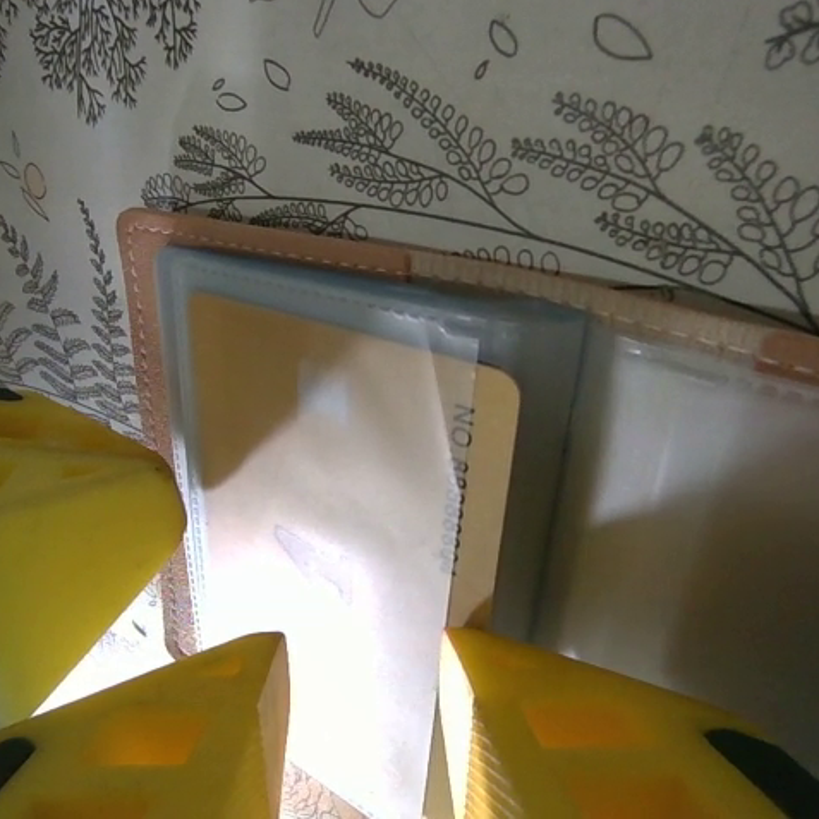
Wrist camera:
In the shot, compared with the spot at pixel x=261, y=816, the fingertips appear higher.
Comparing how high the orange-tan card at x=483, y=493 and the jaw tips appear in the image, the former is higher.
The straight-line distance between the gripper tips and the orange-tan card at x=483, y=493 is 1.2 in.
